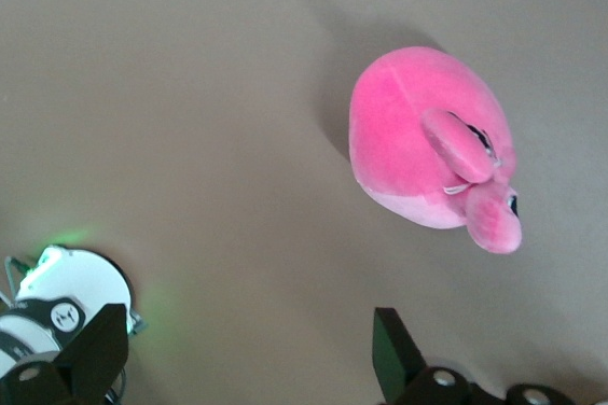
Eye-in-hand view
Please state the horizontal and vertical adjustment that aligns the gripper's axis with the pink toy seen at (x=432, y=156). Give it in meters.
0.134 meters right; 0.062 meters up
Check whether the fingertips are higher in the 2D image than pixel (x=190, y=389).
yes
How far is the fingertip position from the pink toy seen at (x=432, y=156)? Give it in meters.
about 0.227 meters
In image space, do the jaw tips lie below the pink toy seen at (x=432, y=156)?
yes
